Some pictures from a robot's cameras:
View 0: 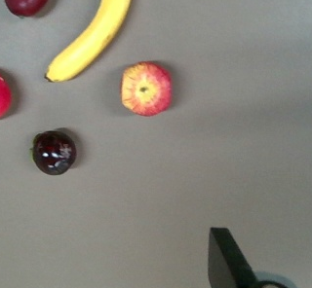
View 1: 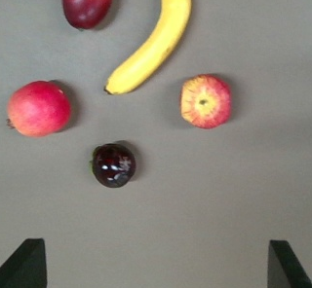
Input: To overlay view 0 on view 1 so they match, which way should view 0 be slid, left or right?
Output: Right
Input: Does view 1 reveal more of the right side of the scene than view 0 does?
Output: No
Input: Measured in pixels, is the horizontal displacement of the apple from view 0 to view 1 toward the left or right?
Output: Right
